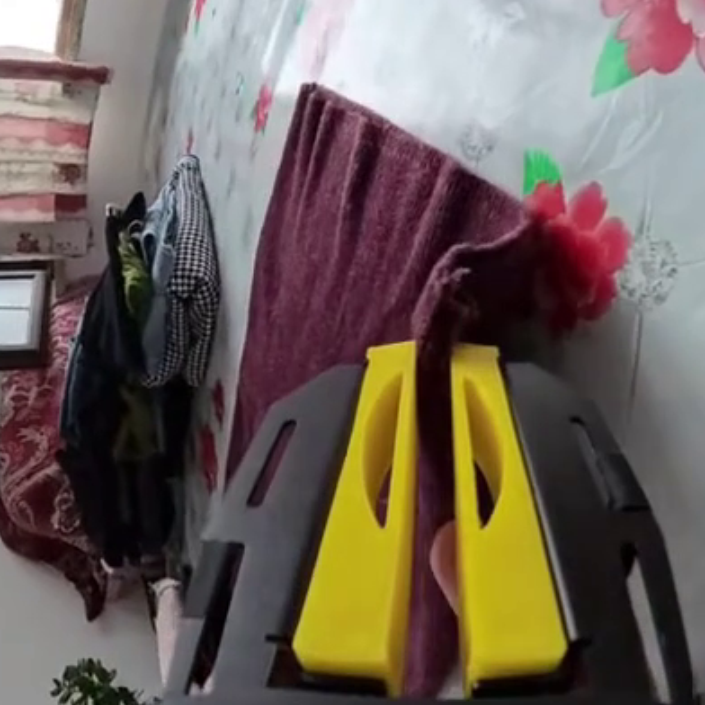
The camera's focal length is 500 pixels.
What is the distance between the camera and the spot at (33, 445)? Reply in plain English. -> Looking through the camera, the spot at (33, 445) is about 147.7 centimetres away.
Quick one: how much further out is the spot at (205, 394) than the spot at (340, 81)? Reply in plain English. -> Along the depth axis, the spot at (205, 394) lies beyond the spot at (340, 81) by 45.8 centimetres.
ok so the spot at (69, 677) and the spot at (571, 259), which one is further away from the camera in this shot
Reply in plain English. -> When the spot at (69, 677) and the spot at (571, 259) are compared by camera distance, the farther is the spot at (69, 677).
The spot at (312, 29) or the spot at (599, 162): which one is nearer the camera? Reply in plain English. -> For the spot at (312, 29) versus the spot at (599, 162), closer to the camera is the spot at (599, 162).
